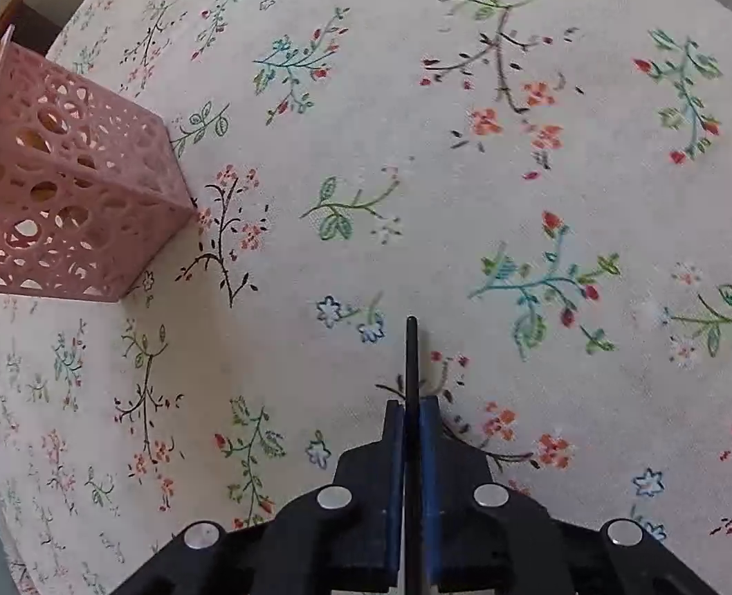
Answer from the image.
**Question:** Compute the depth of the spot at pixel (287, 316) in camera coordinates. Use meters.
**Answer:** Estimated at 0.14 m.

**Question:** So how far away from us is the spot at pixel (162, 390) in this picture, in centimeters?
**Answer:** About 17 cm from the camera.

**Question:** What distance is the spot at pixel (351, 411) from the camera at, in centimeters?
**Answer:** Depth: 13 cm.

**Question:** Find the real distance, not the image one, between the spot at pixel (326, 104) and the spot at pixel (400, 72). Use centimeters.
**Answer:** Approximately 3 cm.

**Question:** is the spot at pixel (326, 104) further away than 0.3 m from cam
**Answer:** No

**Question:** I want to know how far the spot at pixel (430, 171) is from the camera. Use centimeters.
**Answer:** Estimated at 13 cm.

